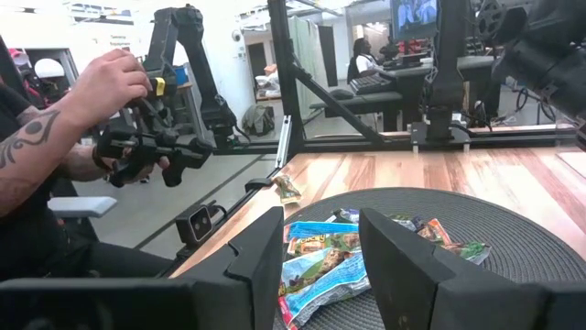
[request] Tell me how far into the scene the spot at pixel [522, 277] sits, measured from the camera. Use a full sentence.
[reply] The distance from the camera to the spot at pixel [522, 277] is 305 mm.
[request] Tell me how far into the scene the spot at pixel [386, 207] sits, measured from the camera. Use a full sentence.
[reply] The distance from the camera to the spot at pixel [386, 207] is 469 mm.
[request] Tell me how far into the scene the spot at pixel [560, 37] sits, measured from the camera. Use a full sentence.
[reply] The distance from the camera to the spot at pixel [560, 37] is 313 mm.
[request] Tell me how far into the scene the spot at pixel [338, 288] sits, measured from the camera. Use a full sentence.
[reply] The distance from the camera to the spot at pixel [338, 288] is 300 mm.
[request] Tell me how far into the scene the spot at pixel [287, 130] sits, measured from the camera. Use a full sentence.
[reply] The distance from the camera to the spot at pixel [287, 130] is 778 mm.
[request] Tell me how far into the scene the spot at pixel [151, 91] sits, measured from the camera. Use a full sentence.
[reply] The distance from the camera to the spot at pixel [151, 91] is 493 mm.
